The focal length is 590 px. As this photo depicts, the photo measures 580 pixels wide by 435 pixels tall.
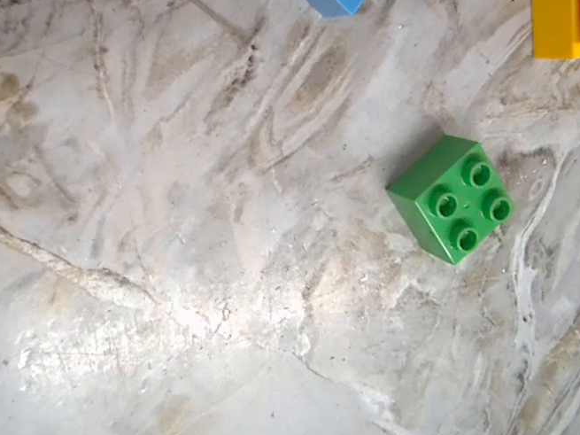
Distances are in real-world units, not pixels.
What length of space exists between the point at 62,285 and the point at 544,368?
218mm

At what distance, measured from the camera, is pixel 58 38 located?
180 mm

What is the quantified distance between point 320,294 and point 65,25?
0.13 metres

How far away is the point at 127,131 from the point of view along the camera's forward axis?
0.20 metres

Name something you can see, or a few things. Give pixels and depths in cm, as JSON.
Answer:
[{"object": "green brick", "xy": [452, 199], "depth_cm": 22.8}]

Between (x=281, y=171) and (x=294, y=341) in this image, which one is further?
(x=294, y=341)

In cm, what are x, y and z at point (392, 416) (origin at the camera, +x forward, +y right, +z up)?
(27.1, 4.1, -8.0)

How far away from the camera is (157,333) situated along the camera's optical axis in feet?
0.72

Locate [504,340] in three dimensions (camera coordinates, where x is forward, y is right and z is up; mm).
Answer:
(284, 90, -50)

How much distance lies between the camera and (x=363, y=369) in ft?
0.85

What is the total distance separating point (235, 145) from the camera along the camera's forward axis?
213 millimetres

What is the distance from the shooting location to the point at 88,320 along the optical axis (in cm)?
20.7

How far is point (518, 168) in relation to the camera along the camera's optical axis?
26.4 cm

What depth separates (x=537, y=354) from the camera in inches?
11.54

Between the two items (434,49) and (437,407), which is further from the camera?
(437,407)

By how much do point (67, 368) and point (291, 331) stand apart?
87 millimetres

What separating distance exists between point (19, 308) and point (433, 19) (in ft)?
0.59
